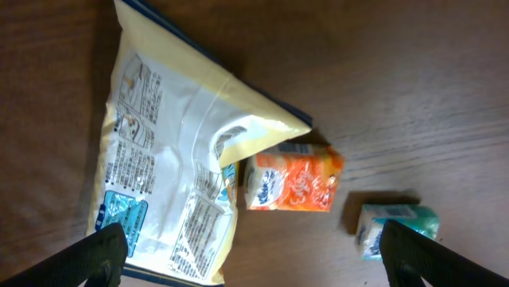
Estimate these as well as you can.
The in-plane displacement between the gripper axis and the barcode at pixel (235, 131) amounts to 1.1 centimeters left and 1.2 centimeters up.
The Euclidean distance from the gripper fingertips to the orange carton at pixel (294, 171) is 11.1 centimeters.
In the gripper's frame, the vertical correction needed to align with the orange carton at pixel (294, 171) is 3.5 centimeters down.
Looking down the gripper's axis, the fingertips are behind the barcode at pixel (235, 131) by 6.9 centimeters.
